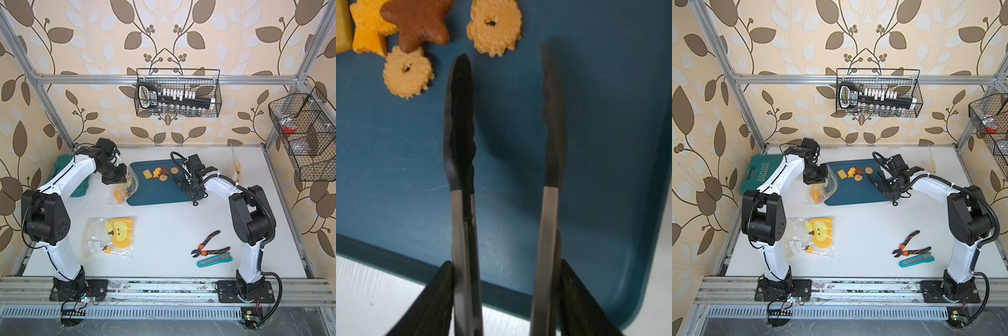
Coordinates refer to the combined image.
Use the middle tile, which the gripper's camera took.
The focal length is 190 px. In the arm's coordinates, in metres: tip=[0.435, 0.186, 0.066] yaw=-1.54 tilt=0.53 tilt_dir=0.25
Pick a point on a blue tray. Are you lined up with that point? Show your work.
Blue tray: pixel (345, 145)
Where the gripper would land: (510, 240)
Error right in the picture ≈ -0.144 m
Error up in the picture ≈ 0.069 m
Picture right, in the arm's axes = (cos(yaw), sin(yaw)) = (cos(-1.54), sin(-1.54)) = (0.031, -1.000)
Picture up, in the arm's axes = (-sin(yaw), cos(yaw)) = (1.000, 0.031)
Move = error right × picture right + error up × picture up = -0.144 × (0.031, -1.000) + 0.069 × (1.000, 0.031) = (0.065, 0.146) m
New position = tip + move = (0.435, 0.186) + (0.065, 0.146) = (0.500, 0.332) m
Distance to move = √(0.065² + 0.146²) = 0.160 m
Lined up (within 0.02 m)? 0.160 ≥ 0.02, so no
